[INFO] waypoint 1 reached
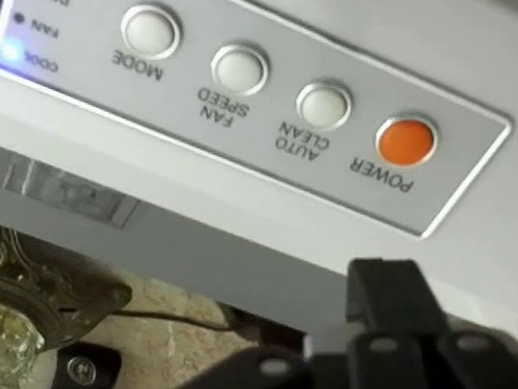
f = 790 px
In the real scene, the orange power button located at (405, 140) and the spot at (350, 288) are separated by 7.6 cm, point to point.
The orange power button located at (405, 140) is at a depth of 22.5 cm.
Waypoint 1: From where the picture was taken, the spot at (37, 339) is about 67.9 cm away.
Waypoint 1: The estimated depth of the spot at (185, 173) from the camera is 23.5 cm.
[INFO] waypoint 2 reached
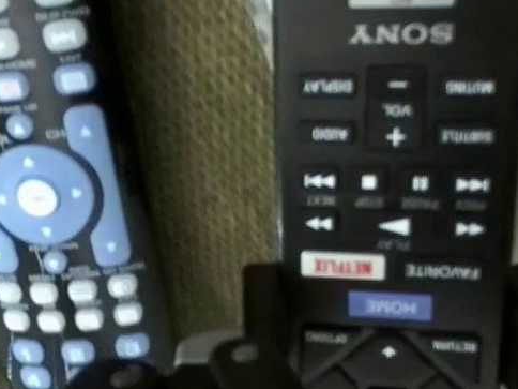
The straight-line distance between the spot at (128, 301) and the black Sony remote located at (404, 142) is 8.5 cm.
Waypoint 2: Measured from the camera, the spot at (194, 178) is 20.3 cm away.
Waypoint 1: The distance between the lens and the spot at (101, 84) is 21.7 cm.
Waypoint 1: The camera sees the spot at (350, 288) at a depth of 16.1 cm.
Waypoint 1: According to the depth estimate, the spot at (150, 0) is 20.2 cm from the camera.
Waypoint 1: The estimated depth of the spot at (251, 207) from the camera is 24.2 cm.
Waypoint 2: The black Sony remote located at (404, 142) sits 14.3 cm from the camera.
